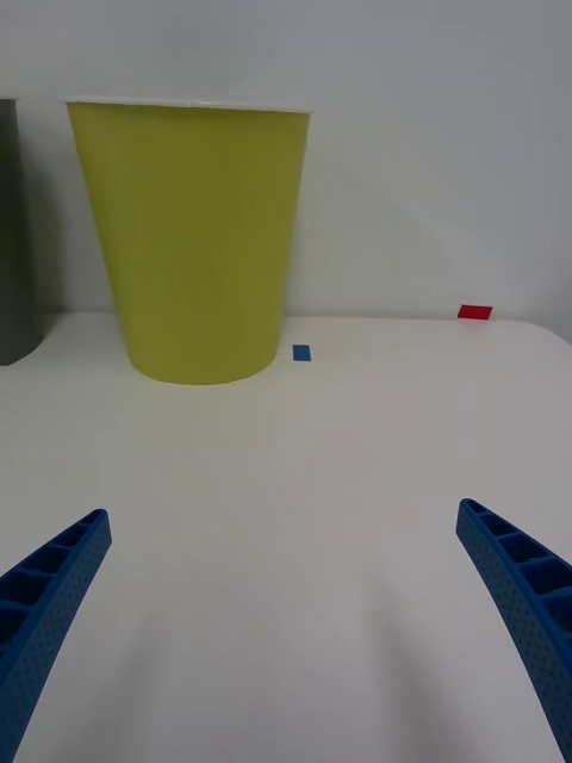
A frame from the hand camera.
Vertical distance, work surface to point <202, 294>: 0.091 m.
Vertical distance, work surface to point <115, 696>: 0.000 m.
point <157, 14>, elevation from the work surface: 0.302 m.
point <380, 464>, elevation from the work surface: 0.000 m.
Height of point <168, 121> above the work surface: 0.219 m.
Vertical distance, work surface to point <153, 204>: 0.163 m.
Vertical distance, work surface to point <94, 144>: 0.202 m.
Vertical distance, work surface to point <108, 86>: 0.243 m.
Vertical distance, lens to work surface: 0.227 m.
